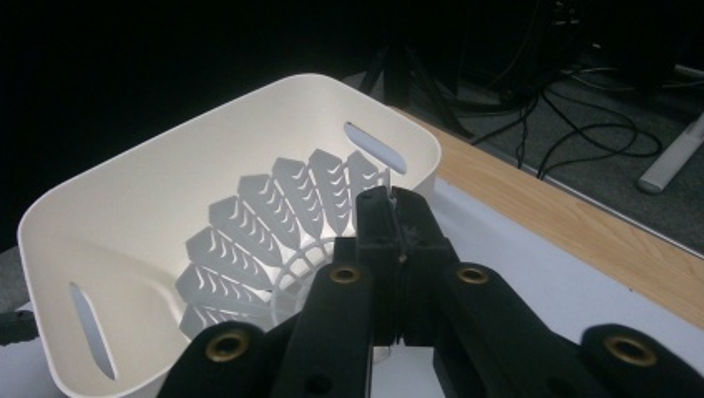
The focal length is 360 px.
1. Camera distance of point <44, 355>, in inches?
Roughly 12.9 inches from the viewpoint.
2. Please report the distance between the lens and point <684, 78>. I need it in inches.
60.8 inches.
3. I want to know how far point <143, 72> is from the camera. I need it in inches.
That's 42.2 inches.
4. I'd like the distance from the camera to point <195, 372>. I need it in inches.
It's about 2.1 inches away.
